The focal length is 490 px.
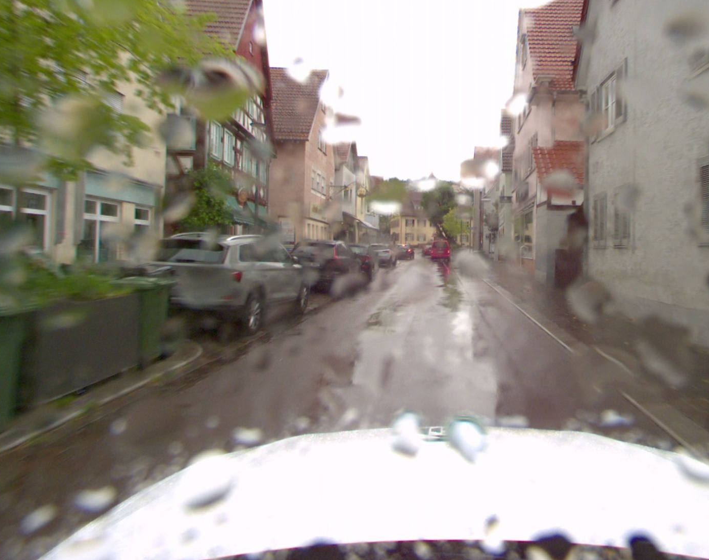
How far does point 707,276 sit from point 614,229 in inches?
144

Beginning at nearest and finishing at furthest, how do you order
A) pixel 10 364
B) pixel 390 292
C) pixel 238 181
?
pixel 10 364 < pixel 390 292 < pixel 238 181

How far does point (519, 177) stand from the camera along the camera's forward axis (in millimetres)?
25832

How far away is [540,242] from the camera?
57.7 ft

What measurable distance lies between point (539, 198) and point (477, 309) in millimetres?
8732

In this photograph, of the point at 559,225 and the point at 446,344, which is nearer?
the point at 446,344

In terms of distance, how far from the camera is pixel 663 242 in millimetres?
7489

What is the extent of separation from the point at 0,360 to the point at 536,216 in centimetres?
1729

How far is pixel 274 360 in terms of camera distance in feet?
23.1

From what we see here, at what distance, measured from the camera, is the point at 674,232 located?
7094mm

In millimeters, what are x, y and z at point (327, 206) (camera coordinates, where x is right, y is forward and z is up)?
(-1679, 36261, 5323)

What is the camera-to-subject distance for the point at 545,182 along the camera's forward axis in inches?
635

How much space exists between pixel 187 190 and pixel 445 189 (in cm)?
5645

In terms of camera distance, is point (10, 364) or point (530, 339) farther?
point (530, 339)

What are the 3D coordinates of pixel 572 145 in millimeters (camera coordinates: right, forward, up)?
(8571, 17946, 5203)

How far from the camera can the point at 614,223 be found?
9.67 meters

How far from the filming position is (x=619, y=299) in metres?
9.36

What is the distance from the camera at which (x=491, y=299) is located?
12.9 meters

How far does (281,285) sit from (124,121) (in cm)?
488

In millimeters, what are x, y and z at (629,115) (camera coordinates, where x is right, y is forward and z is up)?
(5442, 8814, 3193)

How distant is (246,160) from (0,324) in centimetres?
1936

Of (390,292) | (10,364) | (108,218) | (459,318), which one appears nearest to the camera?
(10,364)

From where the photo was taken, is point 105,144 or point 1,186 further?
point 1,186
